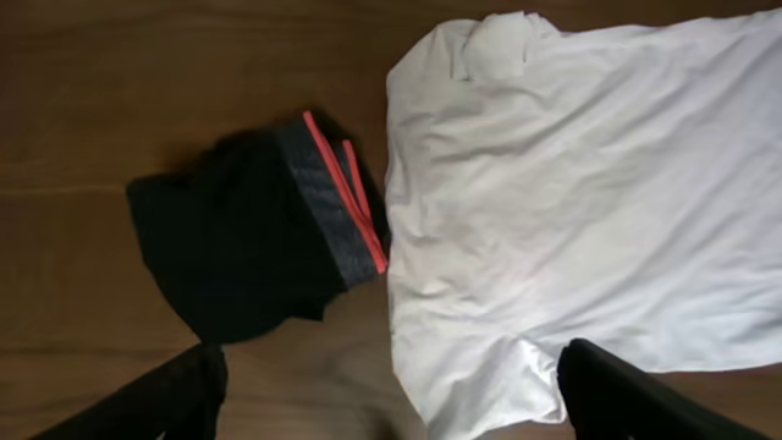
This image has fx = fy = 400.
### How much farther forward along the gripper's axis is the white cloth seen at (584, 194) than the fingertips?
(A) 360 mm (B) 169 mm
A

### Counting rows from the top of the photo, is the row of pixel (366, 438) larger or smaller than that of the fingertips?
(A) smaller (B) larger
B

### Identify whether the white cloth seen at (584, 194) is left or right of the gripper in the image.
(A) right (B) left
A

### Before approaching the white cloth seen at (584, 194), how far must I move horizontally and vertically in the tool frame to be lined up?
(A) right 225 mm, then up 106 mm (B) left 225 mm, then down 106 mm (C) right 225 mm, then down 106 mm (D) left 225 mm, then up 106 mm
C

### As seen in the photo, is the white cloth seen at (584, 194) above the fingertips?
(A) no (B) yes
B

